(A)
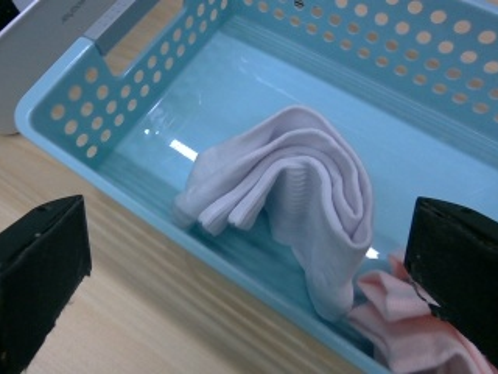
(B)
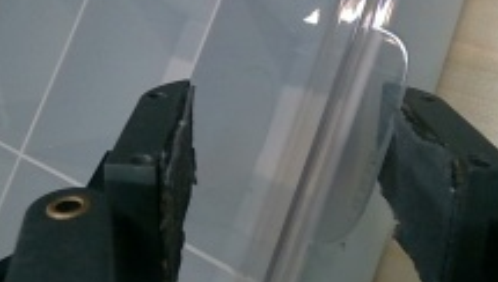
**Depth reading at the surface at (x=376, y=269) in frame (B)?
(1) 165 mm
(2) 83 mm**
(1) 165 mm

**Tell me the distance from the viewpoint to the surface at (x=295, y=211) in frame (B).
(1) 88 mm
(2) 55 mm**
(1) 88 mm

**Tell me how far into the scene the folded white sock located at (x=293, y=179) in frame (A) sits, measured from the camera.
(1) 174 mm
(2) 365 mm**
(1) 174 mm

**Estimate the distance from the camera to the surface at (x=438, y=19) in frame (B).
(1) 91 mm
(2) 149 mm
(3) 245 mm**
(2) 149 mm

